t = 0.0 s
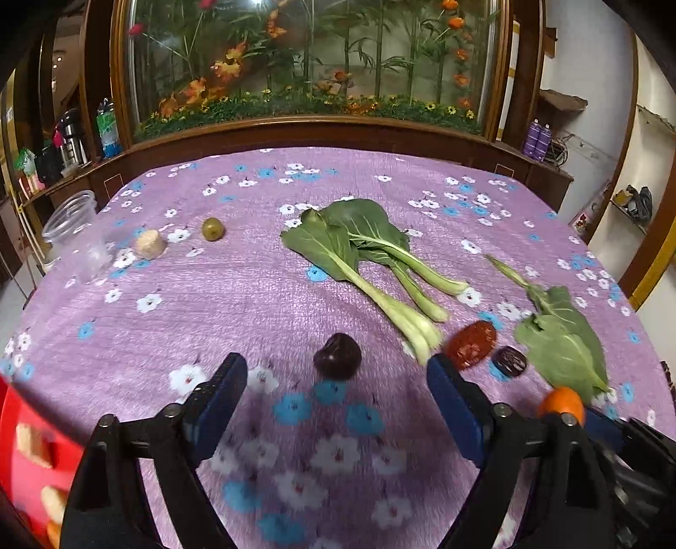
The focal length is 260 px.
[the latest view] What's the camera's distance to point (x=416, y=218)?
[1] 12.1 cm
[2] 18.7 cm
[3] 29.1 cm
[3] 29.1 cm
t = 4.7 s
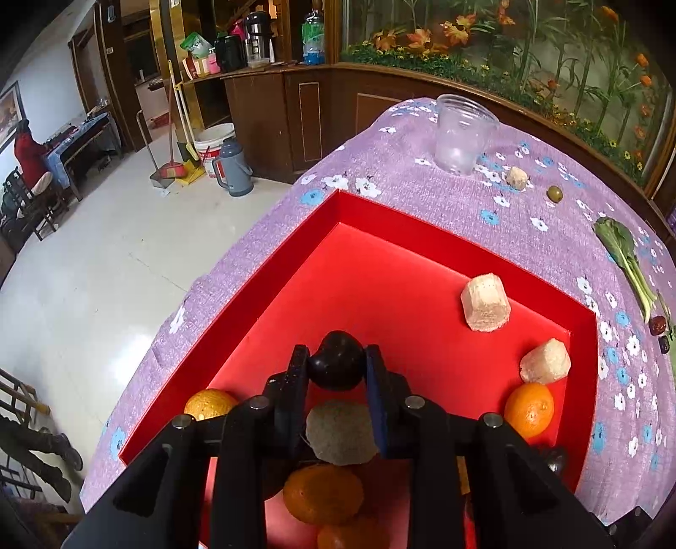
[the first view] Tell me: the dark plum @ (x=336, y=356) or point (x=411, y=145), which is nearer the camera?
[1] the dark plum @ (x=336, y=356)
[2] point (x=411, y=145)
[1] the dark plum @ (x=336, y=356)
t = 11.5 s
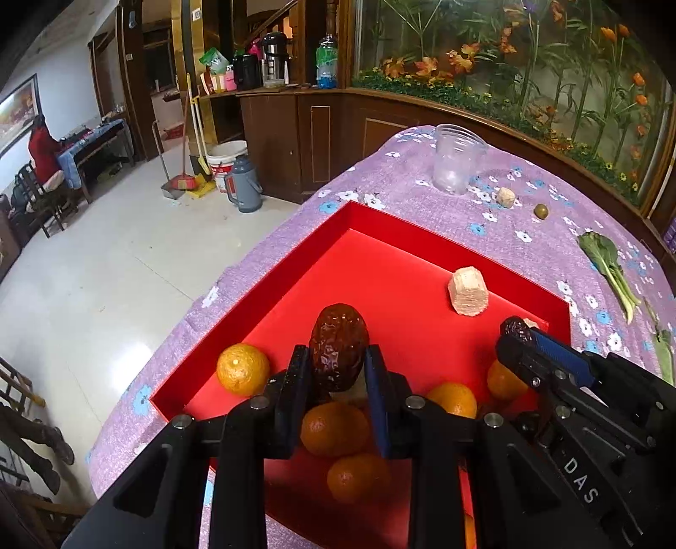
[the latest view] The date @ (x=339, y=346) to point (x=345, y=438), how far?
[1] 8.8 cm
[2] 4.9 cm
[2] 4.9 cm
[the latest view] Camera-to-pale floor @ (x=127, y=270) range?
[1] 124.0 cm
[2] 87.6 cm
[1] 124.0 cm
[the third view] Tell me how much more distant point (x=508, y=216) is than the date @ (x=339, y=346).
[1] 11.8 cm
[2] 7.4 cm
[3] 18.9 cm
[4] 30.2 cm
[3] 18.9 cm
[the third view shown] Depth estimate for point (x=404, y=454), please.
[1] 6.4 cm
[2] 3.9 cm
[1] 6.4 cm
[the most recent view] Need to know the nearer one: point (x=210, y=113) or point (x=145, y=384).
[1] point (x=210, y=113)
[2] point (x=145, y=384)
[2] point (x=145, y=384)
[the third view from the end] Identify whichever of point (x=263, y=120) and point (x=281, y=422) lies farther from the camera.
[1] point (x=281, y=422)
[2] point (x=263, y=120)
[2] point (x=263, y=120)
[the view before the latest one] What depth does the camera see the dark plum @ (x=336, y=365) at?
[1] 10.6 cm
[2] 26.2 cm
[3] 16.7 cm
[1] 10.6 cm
